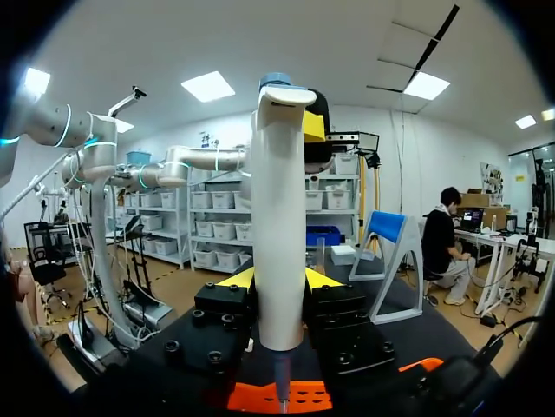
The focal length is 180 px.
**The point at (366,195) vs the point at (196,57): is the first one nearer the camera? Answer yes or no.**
No.

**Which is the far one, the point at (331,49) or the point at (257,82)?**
The point at (257,82) is further away.

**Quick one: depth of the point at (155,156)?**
Depth: 3.23 metres.

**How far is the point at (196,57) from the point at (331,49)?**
It comes to 1.47 metres.

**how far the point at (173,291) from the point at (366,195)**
Estimated: 2.89 metres.

